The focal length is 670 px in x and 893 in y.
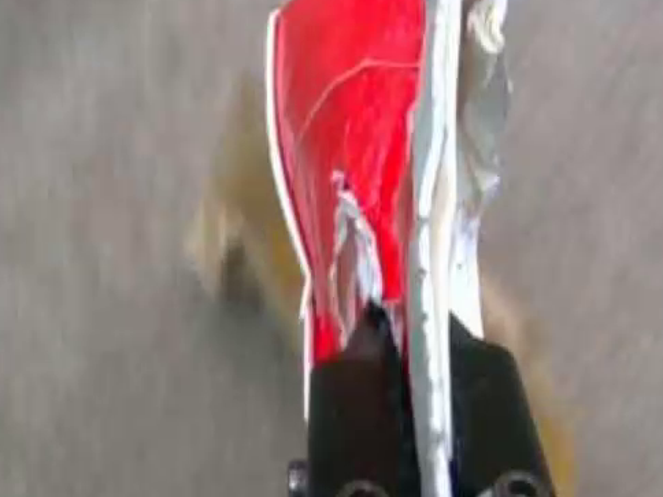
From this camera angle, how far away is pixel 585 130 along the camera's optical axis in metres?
0.377

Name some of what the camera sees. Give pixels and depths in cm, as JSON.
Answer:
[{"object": "red-and-white wrapper", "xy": [362, 107], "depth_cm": 14.4}]

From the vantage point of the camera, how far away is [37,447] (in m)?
0.292

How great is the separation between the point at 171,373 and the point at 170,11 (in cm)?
16.0

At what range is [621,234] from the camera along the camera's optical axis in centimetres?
35.5

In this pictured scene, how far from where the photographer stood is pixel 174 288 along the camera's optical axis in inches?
12.72

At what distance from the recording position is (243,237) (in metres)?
0.315

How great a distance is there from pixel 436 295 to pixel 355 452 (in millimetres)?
24

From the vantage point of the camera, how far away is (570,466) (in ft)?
1.001

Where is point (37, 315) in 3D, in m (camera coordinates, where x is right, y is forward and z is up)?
(-0.138, 0.313, -0.024)

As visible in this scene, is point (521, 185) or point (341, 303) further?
point (521, 185)

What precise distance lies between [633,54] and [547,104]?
6.4 centimetres

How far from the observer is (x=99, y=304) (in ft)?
1.041

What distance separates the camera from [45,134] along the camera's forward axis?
348 mm

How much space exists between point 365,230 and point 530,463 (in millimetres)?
51

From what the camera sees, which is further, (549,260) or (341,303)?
(549,260)

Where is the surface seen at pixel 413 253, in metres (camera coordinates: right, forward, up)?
(0.014, 0.114, -0.001)

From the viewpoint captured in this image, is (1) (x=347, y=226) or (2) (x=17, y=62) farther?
(2) (x=17, y=62)
